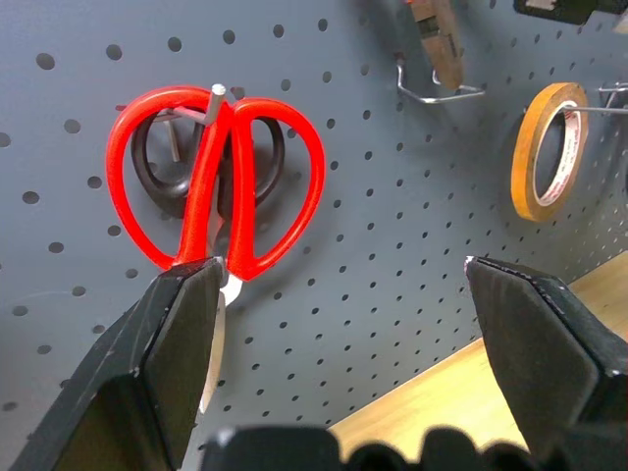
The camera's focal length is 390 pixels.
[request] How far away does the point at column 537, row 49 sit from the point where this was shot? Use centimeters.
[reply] 27.8cm.
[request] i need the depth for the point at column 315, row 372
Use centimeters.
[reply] 30.6cm.
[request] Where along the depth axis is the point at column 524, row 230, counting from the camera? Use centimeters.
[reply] 36.1cm.
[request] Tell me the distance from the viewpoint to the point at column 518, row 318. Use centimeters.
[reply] 8.2cm.
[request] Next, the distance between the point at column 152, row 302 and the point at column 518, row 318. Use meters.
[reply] 0.075m.
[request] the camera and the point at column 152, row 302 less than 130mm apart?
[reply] Yes.
